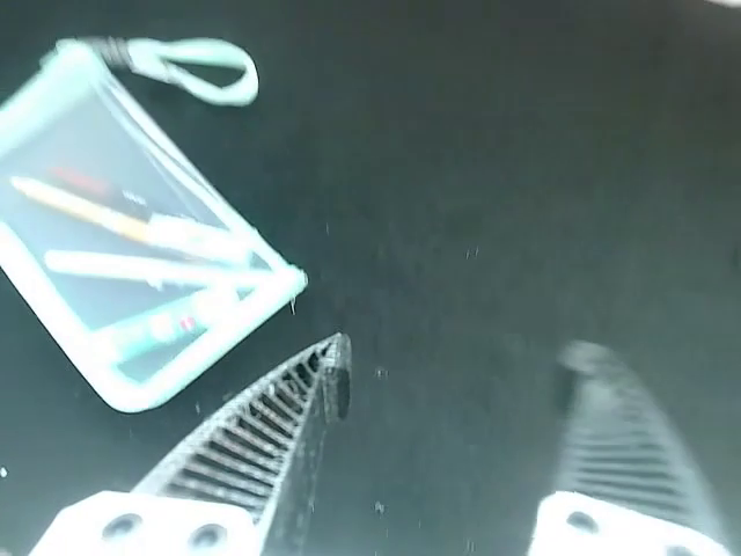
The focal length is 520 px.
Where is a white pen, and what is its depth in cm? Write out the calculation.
Position in the image: (81, 263)
Endpoints: (45, 259), (258, 284)
Apparent span = √((258 - 45)² + (284 - 259)²) = 214 px
True span ≈ 13.8 cm
Distance from the camera = focal length · true span / apparent span = 520 · 13.8 / 214 = 33.5 cm
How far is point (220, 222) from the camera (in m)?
0.35
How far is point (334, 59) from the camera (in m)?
0.38
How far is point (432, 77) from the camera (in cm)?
38.1
